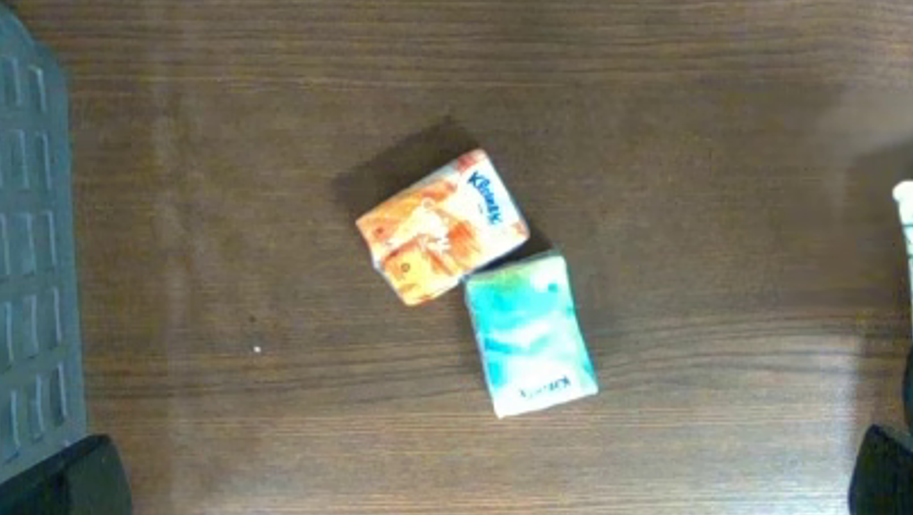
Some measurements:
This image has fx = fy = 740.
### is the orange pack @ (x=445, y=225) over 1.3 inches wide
Yes

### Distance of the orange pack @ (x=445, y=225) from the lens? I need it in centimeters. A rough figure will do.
Roughly 37 centimeters

